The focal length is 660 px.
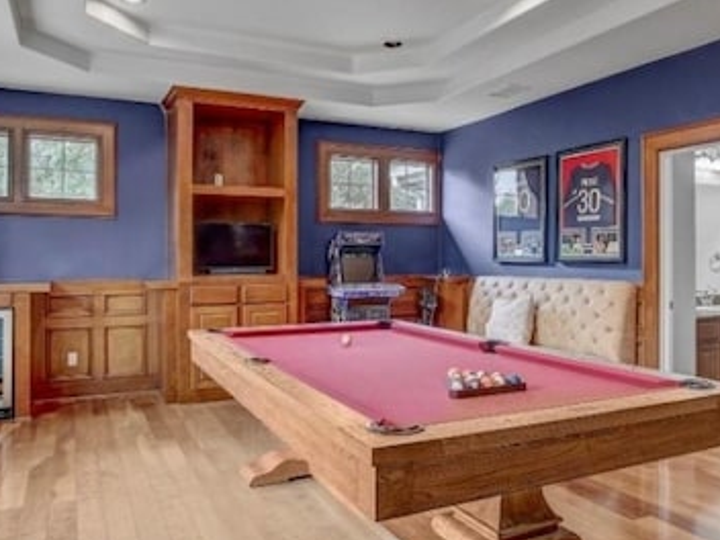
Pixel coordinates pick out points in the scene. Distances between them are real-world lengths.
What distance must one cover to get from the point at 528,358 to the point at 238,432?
2.44 meters

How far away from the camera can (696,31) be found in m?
3.94

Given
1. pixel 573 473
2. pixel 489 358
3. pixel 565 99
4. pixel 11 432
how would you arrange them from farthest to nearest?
pixel 565 99 → pixel 11 432 → pixel 489 358 → pixel 573 473

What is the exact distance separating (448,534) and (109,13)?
373 cm

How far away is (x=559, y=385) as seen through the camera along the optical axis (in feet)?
7.73

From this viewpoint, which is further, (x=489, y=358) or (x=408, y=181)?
(x=408, y=181)

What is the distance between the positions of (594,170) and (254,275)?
2903 millimetres

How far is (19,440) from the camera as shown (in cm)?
439

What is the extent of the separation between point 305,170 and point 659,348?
3.63 m

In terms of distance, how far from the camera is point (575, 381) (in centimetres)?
242

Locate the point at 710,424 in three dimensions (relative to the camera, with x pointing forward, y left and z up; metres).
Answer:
(2.10, -1.11, -0.49)

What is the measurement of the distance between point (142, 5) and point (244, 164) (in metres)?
2.08

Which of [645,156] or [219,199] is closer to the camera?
[645,156]

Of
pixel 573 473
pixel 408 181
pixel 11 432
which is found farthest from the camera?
pixel 408 181

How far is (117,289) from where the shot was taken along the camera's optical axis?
5.73 meters

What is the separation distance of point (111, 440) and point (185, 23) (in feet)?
9.37

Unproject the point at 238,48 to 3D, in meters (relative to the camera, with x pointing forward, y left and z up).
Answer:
(4.94, 0.92, 1.68)

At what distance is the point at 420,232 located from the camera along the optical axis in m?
7.10

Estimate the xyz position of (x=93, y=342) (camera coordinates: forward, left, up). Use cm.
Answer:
(569, 229, -62)

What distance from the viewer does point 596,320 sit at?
480 cm

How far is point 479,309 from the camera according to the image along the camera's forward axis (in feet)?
20.0

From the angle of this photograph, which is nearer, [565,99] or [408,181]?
[565,99]

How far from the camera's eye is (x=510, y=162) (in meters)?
6.05
